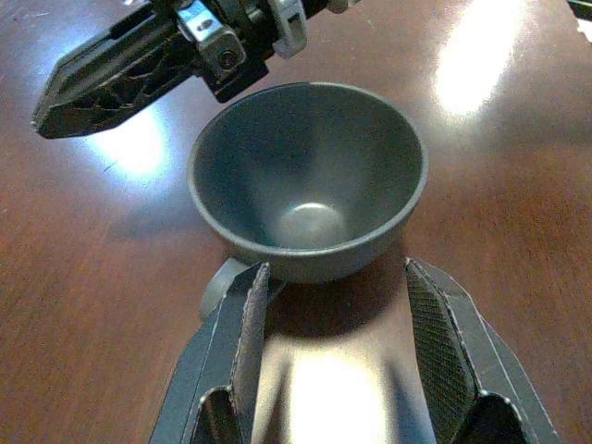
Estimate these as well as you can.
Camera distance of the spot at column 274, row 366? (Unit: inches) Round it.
About 7 inches.
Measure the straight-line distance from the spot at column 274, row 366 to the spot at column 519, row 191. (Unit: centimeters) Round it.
About 18 centimeters.
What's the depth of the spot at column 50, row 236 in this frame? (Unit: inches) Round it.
About 9 inches.
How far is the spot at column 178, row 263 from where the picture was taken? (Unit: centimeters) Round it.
About 21 centimeters.
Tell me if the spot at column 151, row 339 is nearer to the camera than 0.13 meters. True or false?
False.
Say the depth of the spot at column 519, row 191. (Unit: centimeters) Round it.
About 23 centimeters.
